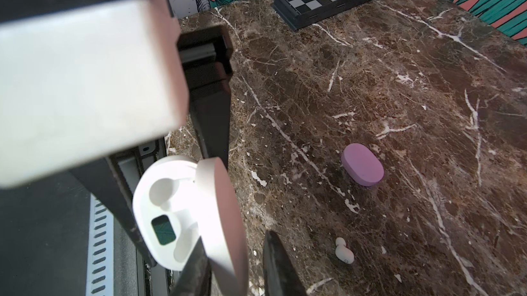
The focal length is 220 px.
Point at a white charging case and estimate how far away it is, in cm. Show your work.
Location: (184, 193)
Endpoints: (145, 241), (241, 217)
Apparent size = √((241 - 145)² + (241 - 217)²) = 99 px
Physical size ≈ 4.7 cm
Distance from the camera = focal length × physical size / apparent size = 220 × 4.7 / 99 = 10.4 cm
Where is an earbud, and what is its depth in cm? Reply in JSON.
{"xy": [344, 253], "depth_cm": 27.0}
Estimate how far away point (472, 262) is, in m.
0.26
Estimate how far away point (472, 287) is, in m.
0.25
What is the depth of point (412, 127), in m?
0.36
